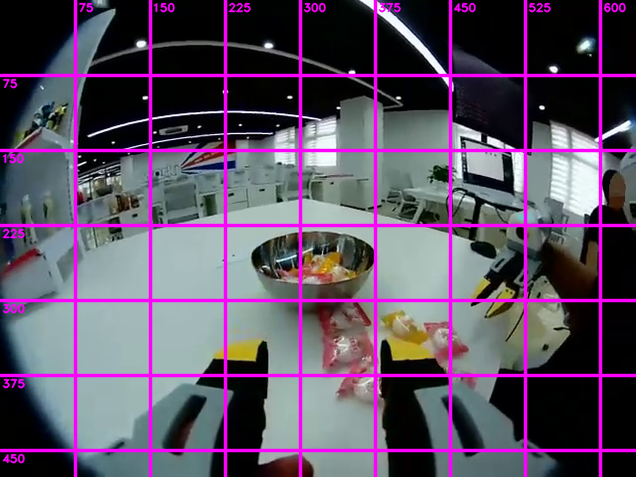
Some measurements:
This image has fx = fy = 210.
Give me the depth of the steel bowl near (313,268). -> The steel bowl near (313,268) appears at a camera distance of 36.7cm.
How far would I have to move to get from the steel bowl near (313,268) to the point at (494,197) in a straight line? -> The distance from the steel bowl near (313,268) to the point at (494,197) is 75.8cm.
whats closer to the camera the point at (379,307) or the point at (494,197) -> Of the point at (379,307) and the point at (494,197), the lower depth value goes to the point at (379,307).
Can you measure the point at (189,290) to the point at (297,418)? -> The straight-line distance between the point at (189,290) and the point at (297,418) is 33.5cm.
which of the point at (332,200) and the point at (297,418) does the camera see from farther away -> When the point at (332,200) and the point at (297,418) are compared by camera distance, the farther is the point at (332,200).
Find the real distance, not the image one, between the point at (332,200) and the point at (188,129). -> The segment joining the point at (332,200) and the point at (188,129) has a length of 526.7cm.
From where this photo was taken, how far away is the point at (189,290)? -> The point at (189,290) appears at a camera distance of 36.1cm.
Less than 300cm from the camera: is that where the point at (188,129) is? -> no
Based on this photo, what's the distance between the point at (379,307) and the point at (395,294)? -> The point at (379,307) and the point at (395,294) sit about 5.3cm from each other.
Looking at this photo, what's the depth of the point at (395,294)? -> The camera sees the point at (395,294) at a depth of 37.1cm.
